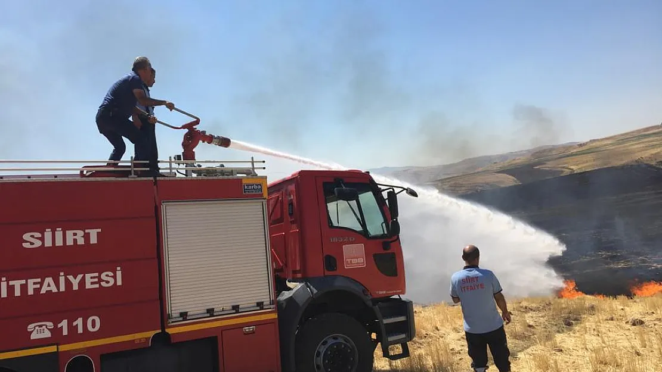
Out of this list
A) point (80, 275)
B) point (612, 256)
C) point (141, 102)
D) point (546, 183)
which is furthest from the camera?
point (546, 183)

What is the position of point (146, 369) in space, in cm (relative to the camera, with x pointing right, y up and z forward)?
(-212, -211, 532)

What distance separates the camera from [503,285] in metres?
24.3

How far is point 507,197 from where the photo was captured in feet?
154

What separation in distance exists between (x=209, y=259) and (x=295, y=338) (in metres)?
1.61

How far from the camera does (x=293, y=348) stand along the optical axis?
237 inches

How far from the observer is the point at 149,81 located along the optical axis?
659cm

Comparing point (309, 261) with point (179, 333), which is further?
point (309, 261)

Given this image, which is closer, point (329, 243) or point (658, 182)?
point (329, 243)

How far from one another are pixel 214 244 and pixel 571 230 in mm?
38039

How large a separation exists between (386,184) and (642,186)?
38.7 m

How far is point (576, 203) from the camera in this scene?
40781mm

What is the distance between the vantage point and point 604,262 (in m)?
30.8

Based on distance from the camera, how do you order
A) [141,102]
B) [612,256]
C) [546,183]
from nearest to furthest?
[141,102] < [612,256] < [546,183]

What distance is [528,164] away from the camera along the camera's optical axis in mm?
49938

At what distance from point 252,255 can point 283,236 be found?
1.00 m

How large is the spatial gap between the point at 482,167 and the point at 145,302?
57546 millimetres

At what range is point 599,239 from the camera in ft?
113

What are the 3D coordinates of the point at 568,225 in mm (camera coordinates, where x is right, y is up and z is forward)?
(19663, -3306, 38375)

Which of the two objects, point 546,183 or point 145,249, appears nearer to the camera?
point 145,249

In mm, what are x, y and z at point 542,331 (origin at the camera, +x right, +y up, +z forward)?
(4540, -3138, 9961)

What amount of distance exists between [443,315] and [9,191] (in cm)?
993

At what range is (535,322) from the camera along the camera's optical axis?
1085 cm
